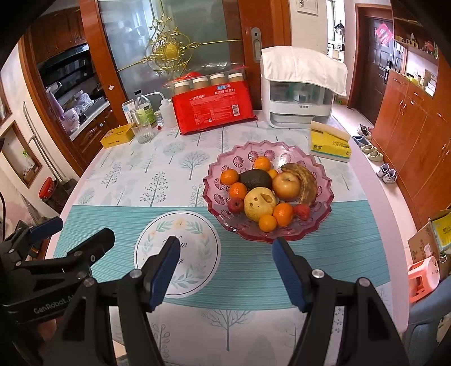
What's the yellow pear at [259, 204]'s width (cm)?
roughly 7.0 cm

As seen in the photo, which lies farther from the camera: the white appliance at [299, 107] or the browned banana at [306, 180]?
That would be the white appliance.

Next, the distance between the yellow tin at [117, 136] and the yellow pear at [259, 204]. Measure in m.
Looks like 0.716 m.

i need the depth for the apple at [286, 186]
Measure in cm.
Estimated at 34.8 cm.

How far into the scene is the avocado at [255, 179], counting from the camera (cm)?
Approximately 37.4 cm.

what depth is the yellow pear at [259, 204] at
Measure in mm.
That's 317 mm.

